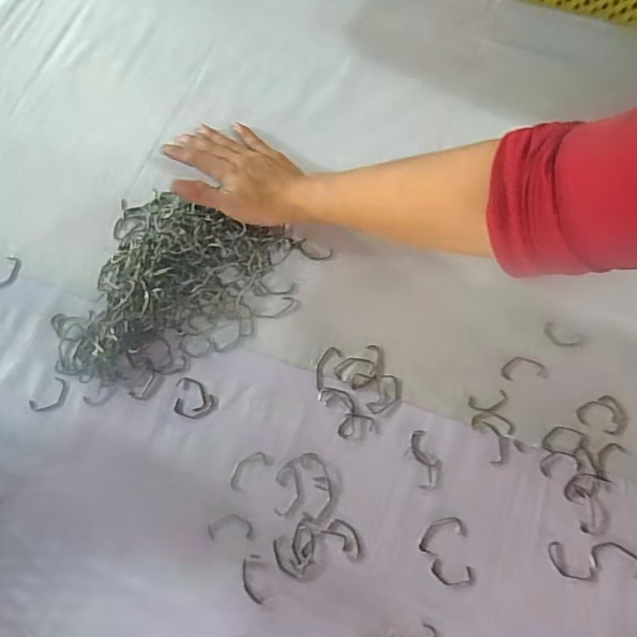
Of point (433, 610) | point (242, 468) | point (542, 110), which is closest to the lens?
point (433, 610)

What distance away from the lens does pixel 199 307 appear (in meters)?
0.49

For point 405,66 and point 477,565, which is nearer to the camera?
point 477,565

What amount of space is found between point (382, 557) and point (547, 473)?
0.496ft

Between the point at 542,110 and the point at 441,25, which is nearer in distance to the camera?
the point at 542,110

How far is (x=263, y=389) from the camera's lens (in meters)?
0.46

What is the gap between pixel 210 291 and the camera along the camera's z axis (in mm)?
492

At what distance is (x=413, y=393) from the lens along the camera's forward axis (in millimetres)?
446

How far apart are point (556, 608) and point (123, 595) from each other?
1.113ft

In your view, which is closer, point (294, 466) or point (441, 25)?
point (294, 466)

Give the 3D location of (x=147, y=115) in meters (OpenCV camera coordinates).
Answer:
(-0.181, -0.220, 0.578)

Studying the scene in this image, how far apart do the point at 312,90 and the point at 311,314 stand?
253 millimetres

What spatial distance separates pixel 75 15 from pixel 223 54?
17.6 centimetres

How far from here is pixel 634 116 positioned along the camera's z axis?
240 mm

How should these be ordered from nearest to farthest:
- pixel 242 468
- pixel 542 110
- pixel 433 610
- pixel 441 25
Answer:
pixel 433 610 → pixel 242 468 → pixel 542 110 → pixel 441 25

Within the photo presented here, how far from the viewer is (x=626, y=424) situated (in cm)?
41.0

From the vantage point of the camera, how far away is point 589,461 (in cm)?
40.7

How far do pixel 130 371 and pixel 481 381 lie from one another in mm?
313

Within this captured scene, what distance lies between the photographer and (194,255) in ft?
1.64

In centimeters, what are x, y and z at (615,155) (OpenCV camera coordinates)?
(14.6, -8.0, 23.8)

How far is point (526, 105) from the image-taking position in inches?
20.13

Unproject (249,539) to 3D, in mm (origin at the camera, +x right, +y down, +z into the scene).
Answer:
(-54, 180, 429)

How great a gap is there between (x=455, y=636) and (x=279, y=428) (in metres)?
0.21
